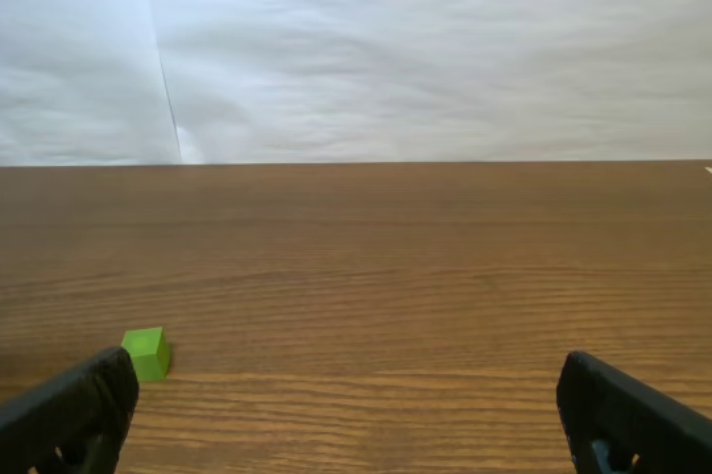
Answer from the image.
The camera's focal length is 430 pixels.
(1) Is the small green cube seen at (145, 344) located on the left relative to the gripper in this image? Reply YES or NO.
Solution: YES
